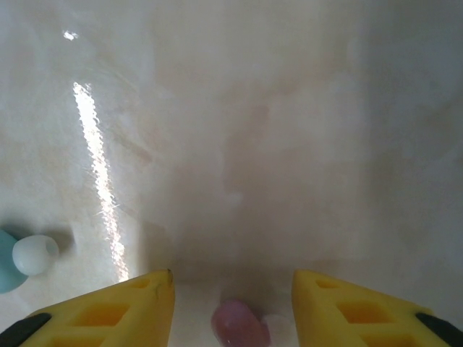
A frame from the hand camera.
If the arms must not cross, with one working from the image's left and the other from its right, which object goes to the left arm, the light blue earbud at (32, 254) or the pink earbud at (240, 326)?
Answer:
The light blue earbud
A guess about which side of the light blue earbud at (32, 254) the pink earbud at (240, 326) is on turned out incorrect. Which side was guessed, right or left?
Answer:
Left
